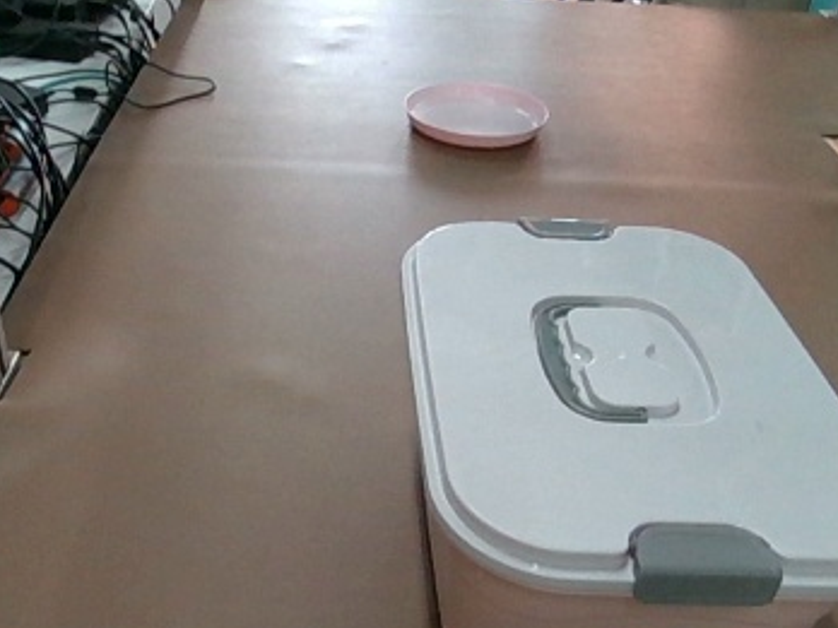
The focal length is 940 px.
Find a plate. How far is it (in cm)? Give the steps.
Location: (482, 116)
Edges: (410, 115), (547, 115)
Apparent size = 547 − 410 = 137 px
True size ≈ 17.5 cm
Depth = focal length × true size / apparent size = 940 × 17.5 / 137 = 120.1 cm
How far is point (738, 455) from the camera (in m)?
0.47
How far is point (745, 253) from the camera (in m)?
0.96
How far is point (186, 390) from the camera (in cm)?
75.8
